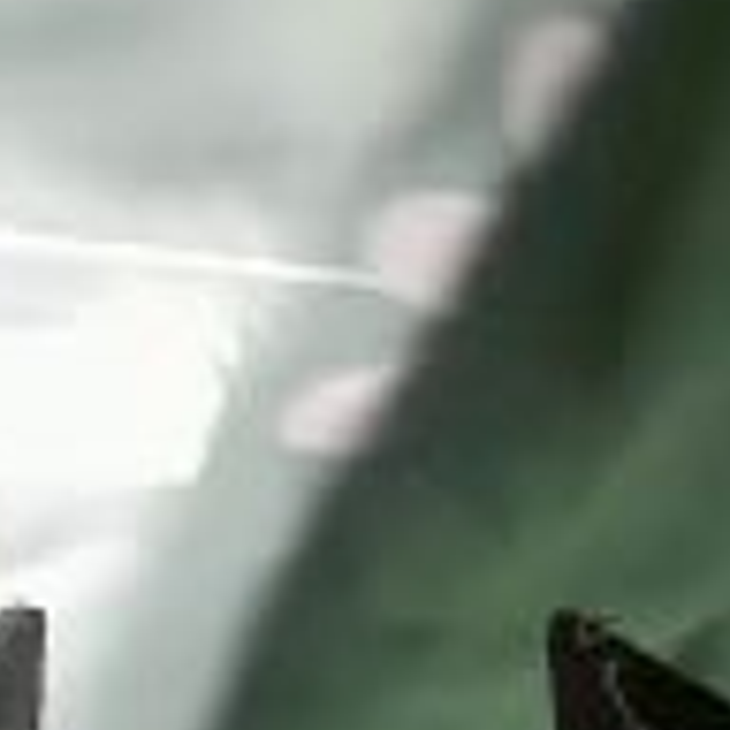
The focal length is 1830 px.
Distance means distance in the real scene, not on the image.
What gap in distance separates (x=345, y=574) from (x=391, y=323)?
3.7 centimetres

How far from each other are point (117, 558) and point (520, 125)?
0.207 ft

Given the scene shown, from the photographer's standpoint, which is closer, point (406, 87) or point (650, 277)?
point (406, 87)

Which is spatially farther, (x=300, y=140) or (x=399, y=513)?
(x=399, y=513)

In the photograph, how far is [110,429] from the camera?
0.184m

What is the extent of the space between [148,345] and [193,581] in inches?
1.43

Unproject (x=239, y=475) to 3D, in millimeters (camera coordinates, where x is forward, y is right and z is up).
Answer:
(199, -14, -12)

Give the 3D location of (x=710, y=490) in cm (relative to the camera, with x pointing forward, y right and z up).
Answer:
(25.5, 4.8, -1.7)

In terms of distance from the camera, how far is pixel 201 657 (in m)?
0.215

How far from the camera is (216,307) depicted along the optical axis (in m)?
0.183

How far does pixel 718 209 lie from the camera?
21.9 cm

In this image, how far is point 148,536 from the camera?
197mm

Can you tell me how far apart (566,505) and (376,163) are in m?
0.071

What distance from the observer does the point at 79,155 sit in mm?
163

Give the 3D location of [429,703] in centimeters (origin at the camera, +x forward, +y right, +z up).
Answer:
(24.8, 0.9, -4.6)

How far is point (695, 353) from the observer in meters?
0.234

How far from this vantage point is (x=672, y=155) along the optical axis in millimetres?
209

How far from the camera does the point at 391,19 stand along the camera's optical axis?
0.174 meters

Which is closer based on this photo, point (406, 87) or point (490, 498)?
point (406, 87)

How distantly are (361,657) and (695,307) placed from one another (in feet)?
0.200

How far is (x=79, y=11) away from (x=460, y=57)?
0.043 meters
